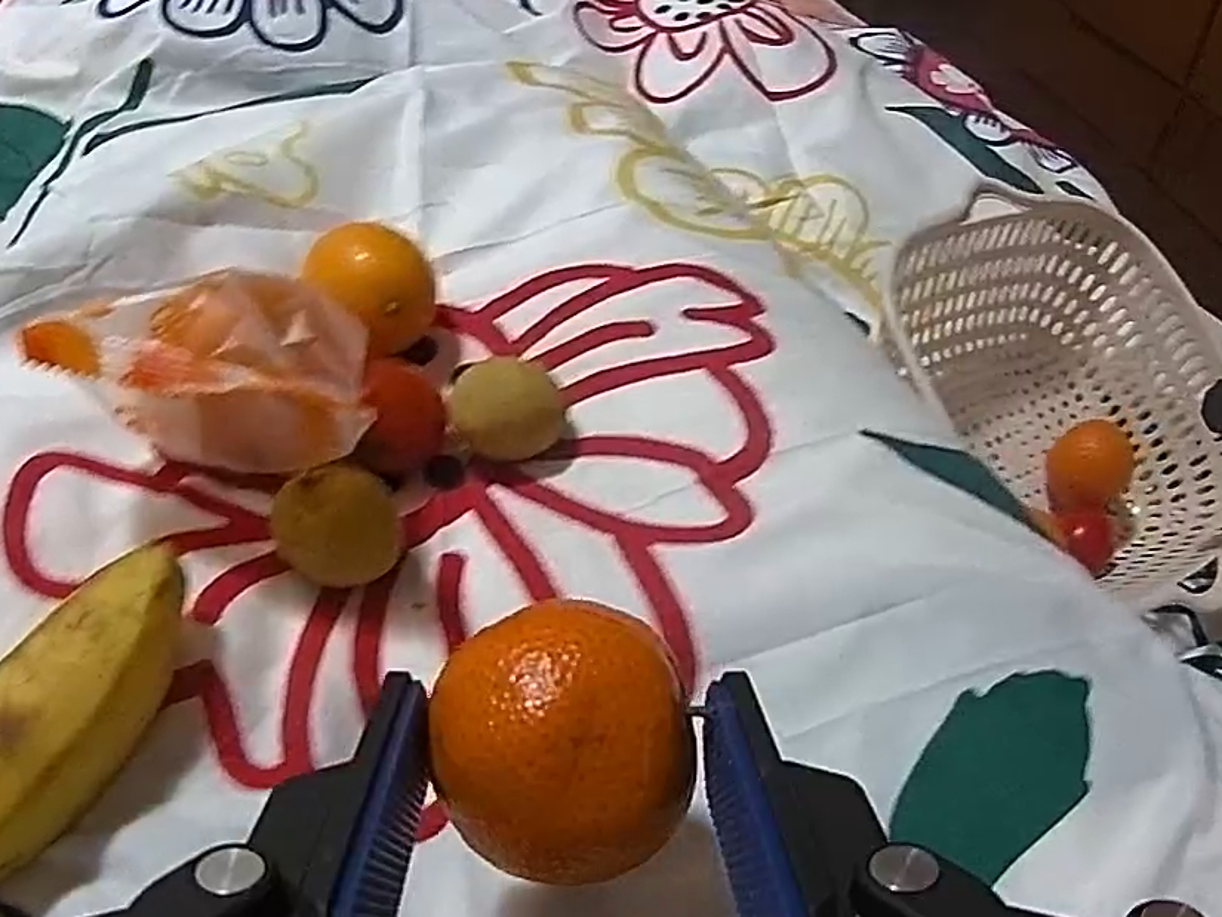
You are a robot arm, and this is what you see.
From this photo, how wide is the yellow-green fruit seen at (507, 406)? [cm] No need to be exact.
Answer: 3
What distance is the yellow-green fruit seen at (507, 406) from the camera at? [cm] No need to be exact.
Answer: 22
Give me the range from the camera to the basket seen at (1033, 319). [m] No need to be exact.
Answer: 0.38
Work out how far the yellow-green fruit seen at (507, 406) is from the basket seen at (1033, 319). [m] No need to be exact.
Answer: 0.29
